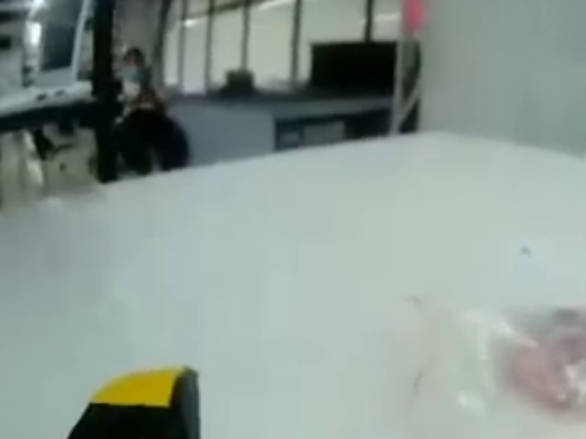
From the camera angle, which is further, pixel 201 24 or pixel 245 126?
pixel 201 24

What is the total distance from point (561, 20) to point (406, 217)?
2.322 meters

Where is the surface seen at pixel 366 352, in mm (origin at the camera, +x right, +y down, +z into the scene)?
(36, 72, 216)

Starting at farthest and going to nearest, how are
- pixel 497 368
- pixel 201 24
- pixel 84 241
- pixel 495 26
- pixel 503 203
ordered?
pixel 201 24
pixel 495 26
pixel 503 203
pixel 84 241
pixel 497 368

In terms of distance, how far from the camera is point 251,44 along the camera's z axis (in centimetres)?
458.0

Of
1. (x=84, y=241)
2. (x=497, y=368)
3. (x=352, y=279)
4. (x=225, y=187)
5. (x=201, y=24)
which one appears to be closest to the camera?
(x=497, y=368)

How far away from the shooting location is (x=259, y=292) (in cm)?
28.3

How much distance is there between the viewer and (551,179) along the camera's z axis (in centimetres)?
55.2

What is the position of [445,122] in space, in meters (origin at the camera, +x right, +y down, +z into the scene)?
(0.971, -0.630, 2.522)

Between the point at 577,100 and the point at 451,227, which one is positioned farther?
the point at 577,100

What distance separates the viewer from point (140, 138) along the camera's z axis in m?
2.735

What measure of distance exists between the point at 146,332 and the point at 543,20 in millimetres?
2595

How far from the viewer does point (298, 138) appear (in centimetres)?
223.4

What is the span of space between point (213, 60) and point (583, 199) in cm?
527.4

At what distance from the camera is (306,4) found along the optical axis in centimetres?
388.9

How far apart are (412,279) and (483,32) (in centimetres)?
248.7

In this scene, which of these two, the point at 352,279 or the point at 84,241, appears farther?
the point at 84,241

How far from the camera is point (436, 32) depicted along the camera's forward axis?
2.407 metres

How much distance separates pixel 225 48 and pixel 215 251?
5.095 m

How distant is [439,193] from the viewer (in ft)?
1.651

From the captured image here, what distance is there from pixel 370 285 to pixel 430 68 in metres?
2.573

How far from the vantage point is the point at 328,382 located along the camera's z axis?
0.195 meters

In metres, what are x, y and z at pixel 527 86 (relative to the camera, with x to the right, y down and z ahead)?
(1.359, -0.798, 2.116)
